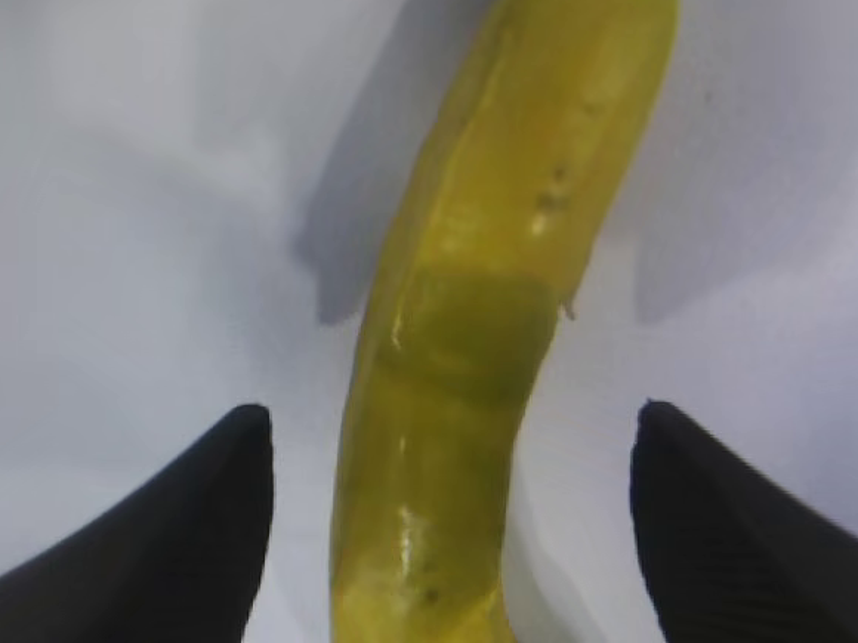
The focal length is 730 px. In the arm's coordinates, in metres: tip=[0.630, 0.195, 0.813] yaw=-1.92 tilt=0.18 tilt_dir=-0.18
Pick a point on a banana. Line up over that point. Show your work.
Banana: at (545, 111)
Where the gripper would land: (452, 446)
Offset right in the picture ≈ 0.014 m
Offset up in the picture ≈ 0.055 m
Picture right, in the arm's axes = (cos(yaw), sin(yaw)) = (cos(-1.92), sin(-1.92)) = (-0.342, -0.940)
Picture up, in the arm's axes = (-sin(yaw), cos(yaw)) = (0.940, -0.342)
Move = offset right · picture right + offset up · picture up = 0.014 · (-0.342, -0.940) + 0.055 · (0.940, -0.342) = (0.047, -0.032) m
Target = tip + move = (0.630, 0.195) + (0.047, -0.032) = (0.677, 0.163) m
Distance to move = √(0.047² + (-0.032)²) = 0.057 m
Lined up before moving (within 0.02 m)? 0.057 ≥ 0.02, so no
